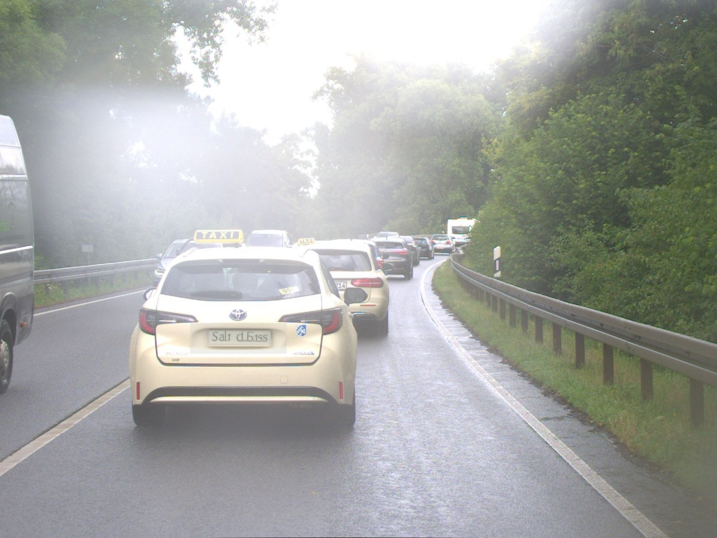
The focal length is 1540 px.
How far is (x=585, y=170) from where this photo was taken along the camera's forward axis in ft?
99.5

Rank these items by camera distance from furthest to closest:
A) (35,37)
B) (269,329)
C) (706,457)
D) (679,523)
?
1. (35,37)
2. (269,329)
3. (706,457)
4. (679,523)

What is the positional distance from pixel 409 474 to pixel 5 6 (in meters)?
28.7

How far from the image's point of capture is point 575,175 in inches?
1125

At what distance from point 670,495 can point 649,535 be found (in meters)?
1.36

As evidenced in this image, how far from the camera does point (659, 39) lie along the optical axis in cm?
2983

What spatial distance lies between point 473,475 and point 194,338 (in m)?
2.57

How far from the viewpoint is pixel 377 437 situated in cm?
1162

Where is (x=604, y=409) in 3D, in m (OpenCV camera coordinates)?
(2.01, 1.14, 12.55)

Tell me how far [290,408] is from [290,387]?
0.17 m

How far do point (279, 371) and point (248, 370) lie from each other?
230 millimetres

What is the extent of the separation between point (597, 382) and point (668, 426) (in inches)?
136

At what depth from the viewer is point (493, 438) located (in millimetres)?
11670

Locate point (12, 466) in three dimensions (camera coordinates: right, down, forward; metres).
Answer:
(-2.28, 1.29, 10.06)

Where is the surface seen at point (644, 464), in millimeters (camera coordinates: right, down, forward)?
(1939, 1320, 10469)

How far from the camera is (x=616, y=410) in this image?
1277cm

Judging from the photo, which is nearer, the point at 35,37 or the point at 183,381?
the point at 183,381

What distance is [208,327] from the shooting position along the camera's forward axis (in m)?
11.1

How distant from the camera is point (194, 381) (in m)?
11.1

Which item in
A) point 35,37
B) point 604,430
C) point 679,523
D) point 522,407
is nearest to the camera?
point 679,523

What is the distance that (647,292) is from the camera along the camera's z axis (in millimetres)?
20218

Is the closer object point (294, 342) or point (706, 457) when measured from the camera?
point (706, 457)
